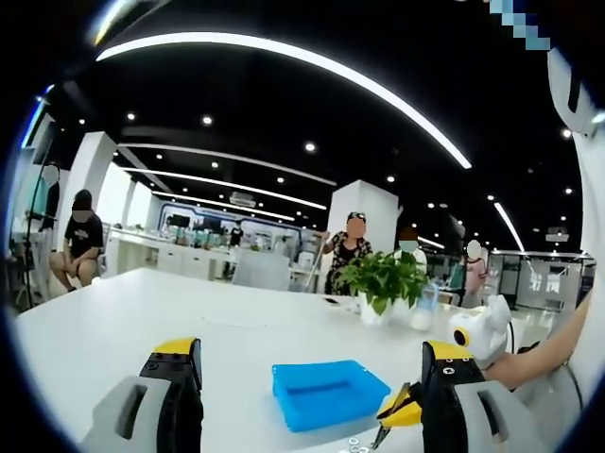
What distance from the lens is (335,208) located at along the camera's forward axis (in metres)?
3.73

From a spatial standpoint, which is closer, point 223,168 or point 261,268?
point 261,268

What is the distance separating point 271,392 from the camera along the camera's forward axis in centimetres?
27.5

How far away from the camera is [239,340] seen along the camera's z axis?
0.45m

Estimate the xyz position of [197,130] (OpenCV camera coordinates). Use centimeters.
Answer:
(-186.6, -183.4, 239.8)

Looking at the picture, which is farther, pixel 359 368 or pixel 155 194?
pixel 155 194

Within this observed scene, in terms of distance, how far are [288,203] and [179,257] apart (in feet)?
10.51

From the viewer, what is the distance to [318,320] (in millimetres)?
740

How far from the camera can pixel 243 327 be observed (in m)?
0.54

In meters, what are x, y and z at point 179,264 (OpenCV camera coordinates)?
(-1.763, 0.255, 2.176)

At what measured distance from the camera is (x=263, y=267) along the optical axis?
1713 mm

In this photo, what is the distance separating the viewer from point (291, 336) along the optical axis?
548mm

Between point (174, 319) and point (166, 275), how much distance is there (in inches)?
22.89

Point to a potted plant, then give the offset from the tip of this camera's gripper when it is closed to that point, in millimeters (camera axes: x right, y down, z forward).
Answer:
(383,278), offset (250, 65, 578)

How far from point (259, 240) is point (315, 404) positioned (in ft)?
16.17

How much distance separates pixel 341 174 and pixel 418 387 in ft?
12.03

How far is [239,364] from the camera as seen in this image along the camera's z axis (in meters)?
0.34

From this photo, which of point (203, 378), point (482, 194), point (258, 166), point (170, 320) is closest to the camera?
point (203, 378)

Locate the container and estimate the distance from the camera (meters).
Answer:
[325,392], 0.295 meters
